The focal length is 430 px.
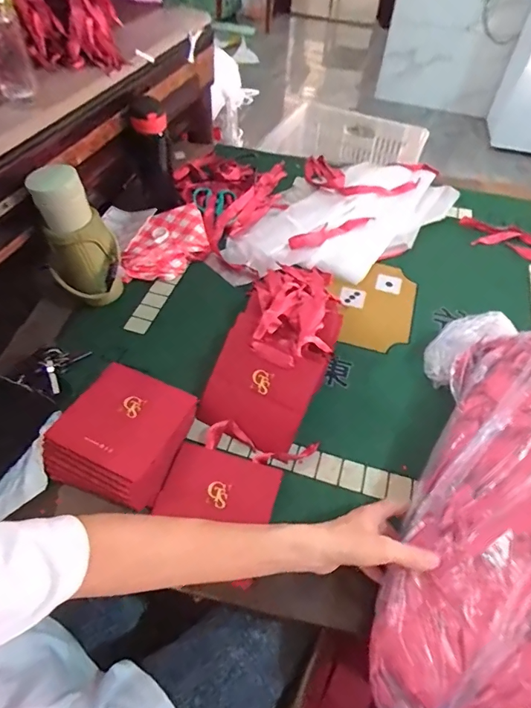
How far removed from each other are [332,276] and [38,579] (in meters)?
0.625

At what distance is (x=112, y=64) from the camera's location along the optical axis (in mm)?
714

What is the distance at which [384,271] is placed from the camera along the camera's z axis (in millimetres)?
810

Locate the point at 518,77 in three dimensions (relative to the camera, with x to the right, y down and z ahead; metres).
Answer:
(1.105, -1.205, 1.892)

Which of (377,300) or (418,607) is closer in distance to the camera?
(418,607)

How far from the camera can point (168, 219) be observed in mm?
842

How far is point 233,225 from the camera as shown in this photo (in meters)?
0.844

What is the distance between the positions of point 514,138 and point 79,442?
2.241m

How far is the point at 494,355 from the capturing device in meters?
0.578

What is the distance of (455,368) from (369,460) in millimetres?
186

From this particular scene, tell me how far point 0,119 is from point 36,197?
156mm

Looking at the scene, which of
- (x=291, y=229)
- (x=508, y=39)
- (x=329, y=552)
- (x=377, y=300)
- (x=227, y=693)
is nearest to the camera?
(x=329, y=552)

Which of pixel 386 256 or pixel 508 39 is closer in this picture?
pixel 386 256

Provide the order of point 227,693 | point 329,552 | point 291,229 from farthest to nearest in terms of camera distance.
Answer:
point 291,229
point 227,693
point 329,552

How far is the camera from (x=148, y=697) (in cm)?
49.1

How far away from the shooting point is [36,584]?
1.061ft

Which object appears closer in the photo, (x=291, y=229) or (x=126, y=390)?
(x=126, y=390)

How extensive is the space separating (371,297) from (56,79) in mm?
612

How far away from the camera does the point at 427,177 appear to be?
37.93 inches

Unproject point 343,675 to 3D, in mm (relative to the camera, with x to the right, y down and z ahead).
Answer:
(136, 562, 758)

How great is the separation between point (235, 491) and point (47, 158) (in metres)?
0.565

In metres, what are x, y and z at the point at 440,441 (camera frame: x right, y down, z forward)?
(0.214, 0.107, 0.531)

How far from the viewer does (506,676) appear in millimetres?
374
